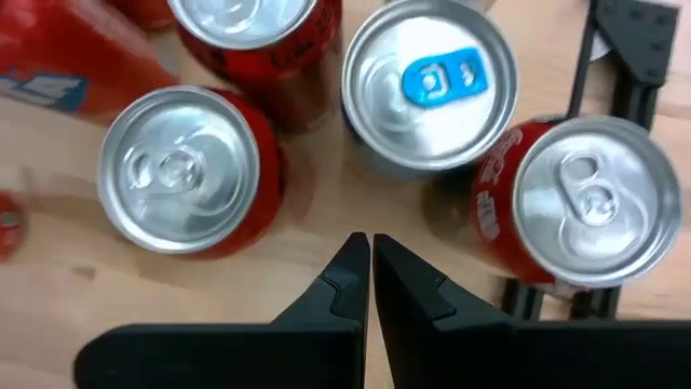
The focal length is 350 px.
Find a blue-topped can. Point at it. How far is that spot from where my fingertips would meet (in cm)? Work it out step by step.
Where the fingertips would meet: pixel (378, 251), depth ≈ 10.9 cm
Blue-topped can: pixel (430, 75), depth ≈ 13.0 cm
Ahead = object depth - fingertip depth = 13.0 - 10.9 = 2.1 cm
Right of the fingertips ≈ 2.1 cm
Down from the fingertips ≈ -6.2 cm
Distance = √(ahead² + right² + down²) = √(2.1² + 2.1² + (-6.2)²) = 6.9 cm
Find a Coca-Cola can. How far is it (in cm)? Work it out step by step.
Pixel: (577, 195)
Opposite edges: (576, 118), (576, 286)
Size in the image = 286 - 118 = 168 px
Real size ≈ 5.4 cm
Distance from the camera = focal length · real size / size in the image = 350 · 5.4 / 168 = 11.3 cm
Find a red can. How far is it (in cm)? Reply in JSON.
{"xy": [80, 68], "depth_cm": 15.3}
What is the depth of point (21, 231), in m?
0.283
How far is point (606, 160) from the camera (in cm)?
11.2
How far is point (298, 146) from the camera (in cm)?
24.0
